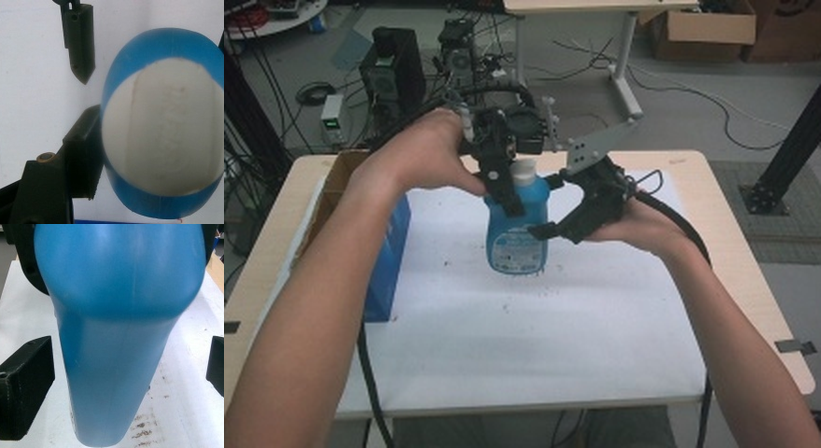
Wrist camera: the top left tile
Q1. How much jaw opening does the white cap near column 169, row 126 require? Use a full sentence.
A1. The white cap near column 169, row 126 is approximately 4.3 cm in width.

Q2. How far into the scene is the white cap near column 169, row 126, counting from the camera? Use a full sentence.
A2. In camera coordinates, the white cap near column 169, row 126 has a depth of 6.5 cm.

